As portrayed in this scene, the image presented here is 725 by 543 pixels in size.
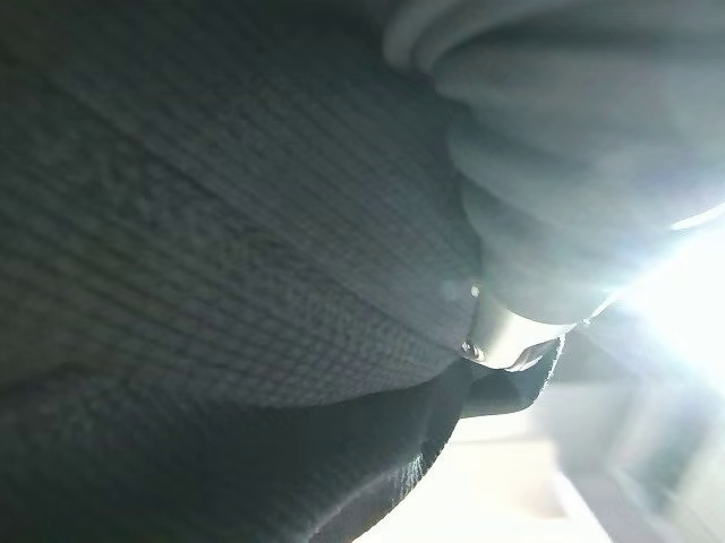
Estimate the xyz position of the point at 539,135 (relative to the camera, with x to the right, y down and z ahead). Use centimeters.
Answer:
(3.6, -3.3, 7.5)

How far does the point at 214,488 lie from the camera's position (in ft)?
0.222

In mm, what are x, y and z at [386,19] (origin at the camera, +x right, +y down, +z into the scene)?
(3, -50, 65)

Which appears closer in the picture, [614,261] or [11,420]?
[11,420]

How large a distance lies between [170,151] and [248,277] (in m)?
0.024

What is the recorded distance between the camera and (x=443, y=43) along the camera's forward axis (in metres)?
0.068

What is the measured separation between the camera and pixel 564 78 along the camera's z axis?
6.4 centimetres

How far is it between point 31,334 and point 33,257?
12 mm

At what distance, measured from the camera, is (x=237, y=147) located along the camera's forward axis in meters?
0.063

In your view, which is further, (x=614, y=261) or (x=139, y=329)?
(x=614, y=261)

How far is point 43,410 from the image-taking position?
5.7 centimetres

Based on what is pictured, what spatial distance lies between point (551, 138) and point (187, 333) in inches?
3.25

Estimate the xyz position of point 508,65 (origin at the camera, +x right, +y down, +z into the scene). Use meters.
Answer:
(0.026, -0.043, 0.067)

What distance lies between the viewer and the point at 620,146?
0.069 metres

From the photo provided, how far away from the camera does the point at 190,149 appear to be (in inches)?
2.34

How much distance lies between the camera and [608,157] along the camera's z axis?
0.072m

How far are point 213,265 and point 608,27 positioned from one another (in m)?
0.076

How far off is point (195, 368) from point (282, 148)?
4.5cm

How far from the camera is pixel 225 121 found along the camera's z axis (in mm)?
61
